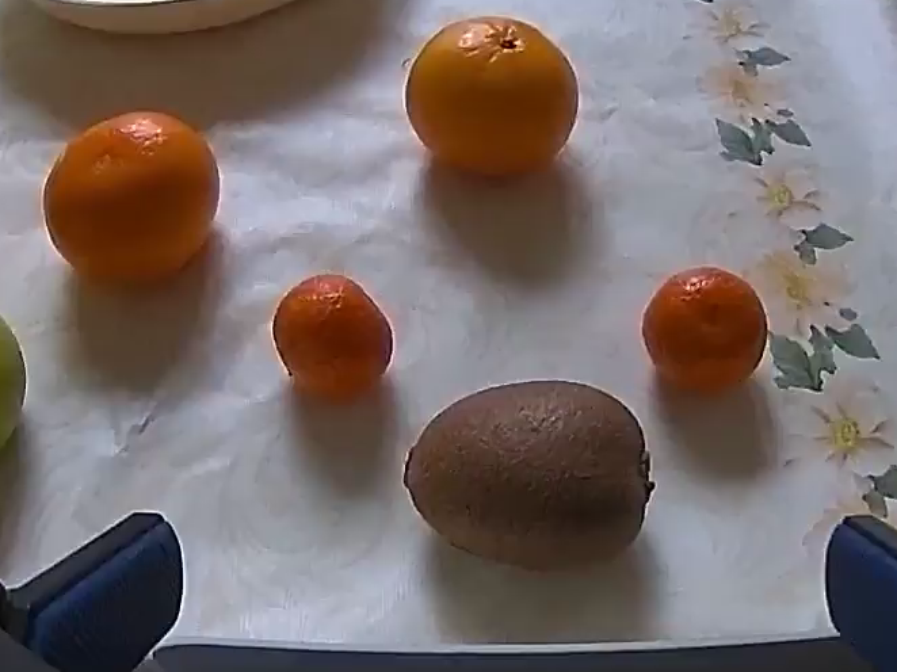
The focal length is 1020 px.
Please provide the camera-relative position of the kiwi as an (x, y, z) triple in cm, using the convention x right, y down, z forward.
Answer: (0.9, 4.6, 24.0)
